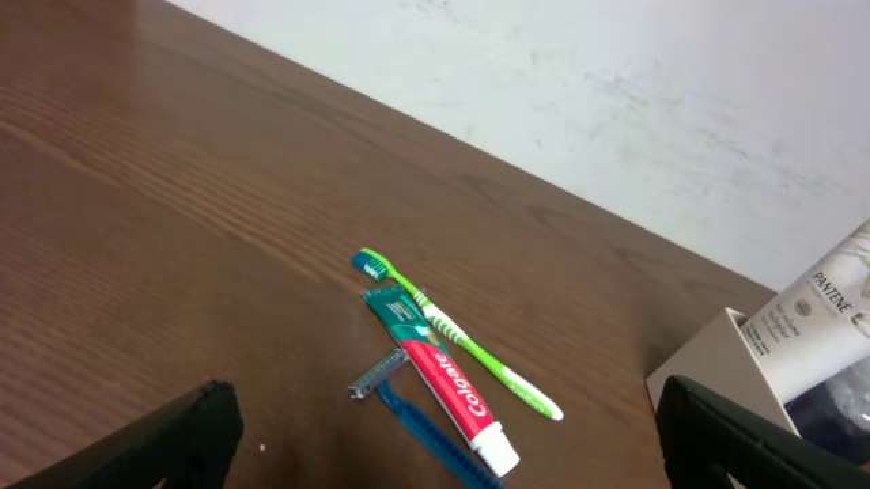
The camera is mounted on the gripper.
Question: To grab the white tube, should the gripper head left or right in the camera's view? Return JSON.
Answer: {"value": "right"}

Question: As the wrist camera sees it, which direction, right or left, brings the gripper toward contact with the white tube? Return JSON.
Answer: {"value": "right"}

